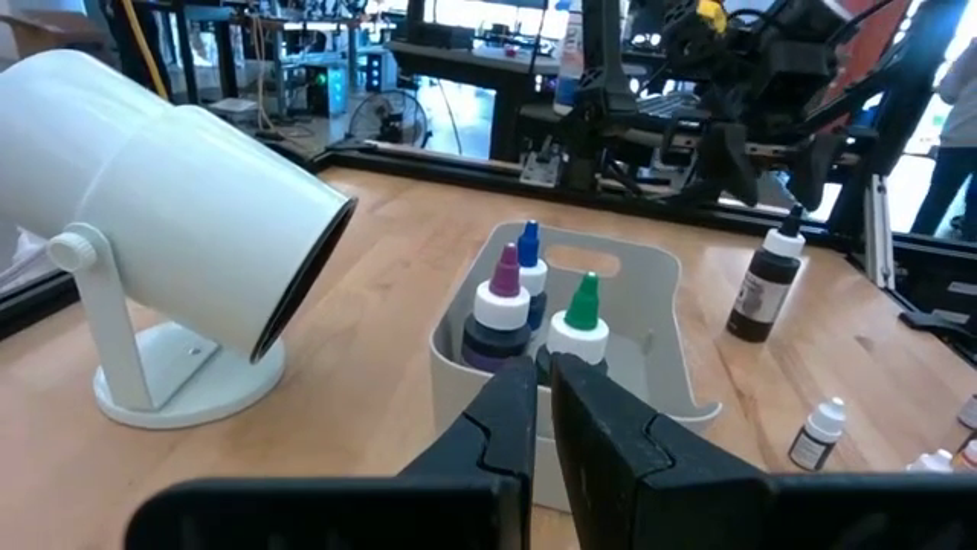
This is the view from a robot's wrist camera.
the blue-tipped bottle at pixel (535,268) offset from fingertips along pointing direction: 6.8 in
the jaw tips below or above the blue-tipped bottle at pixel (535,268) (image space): below
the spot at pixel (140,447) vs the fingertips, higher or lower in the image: lower
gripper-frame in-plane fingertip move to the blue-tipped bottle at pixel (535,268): right: 0.5 in and down: 1.4 in
